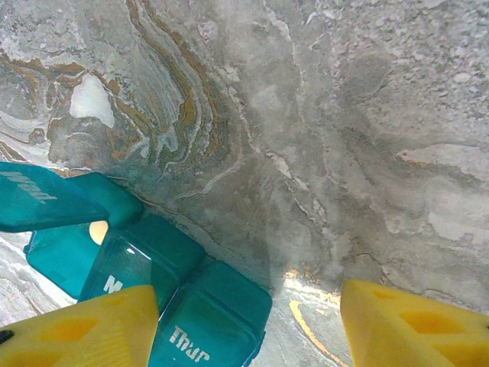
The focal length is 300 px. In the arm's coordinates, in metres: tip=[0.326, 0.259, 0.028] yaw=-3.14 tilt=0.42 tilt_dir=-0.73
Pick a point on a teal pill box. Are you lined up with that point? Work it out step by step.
Teal pill box: at (164, 298)
Going straight down, the gripper lands at: (248, 296)
Offset right in the image ≈ -0.024 m
Offset up in the image ≈ 0.001 m
Image right, in the arm's axes = (cos(yaw), sin(yaw)) = (cos(-3.14), sin(-3.14)) = (-1.000, -0.002)
Image up, in the arm's axes = (-sin(yaw), cos(yaw)) = (0.002, -1.000)
Move = offset right · image right + offset up · image up = -0.024 · (-1.000, -0.002) + 0.001 · (0.002, -1.000) = (0.024, -0.001) m
Target = tip + move = (0.326, 0.259) + (0.024, -0.001) = (0.350, 0.258) m
Distance to move = √(0.024² + (-0.001)²) = 0.024 m
Lined up (within 0.02 m)? 0.024 ≥ 0.02, so no
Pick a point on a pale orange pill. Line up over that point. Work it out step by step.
Pale orange pill: at (98, 231)
Going straight down, the gripper lands at: (248, 296)
Offset right in the image ≈ -0.058 m
Offset up in the image ≈ 0.016 m
Image right, in the arm's axes = (cos(yaw), sin(yaw)) = (cos(-3.14), sin(-3.14)) = (-1.000, -0.002)
Image up, in the arm's axes = (-sin(yaw), cos(yaw)) = (0.002, -1.000)
Move = offset right · image right + offset up · image up = -0.058 · (-1.000, -0.002) + 0.016 · (0.002, -1.000) = (0.058, -0.016) m
Target = tip + move = (0.326, 0.259) + (0.058, -0.016) = (0.384, 0.243) m
Distance to move = √(0.058² + (-0.016)²) = 0.060 m
Lined up before the move (within 0.02 m)? 0.060 ≥ 0.02, so no
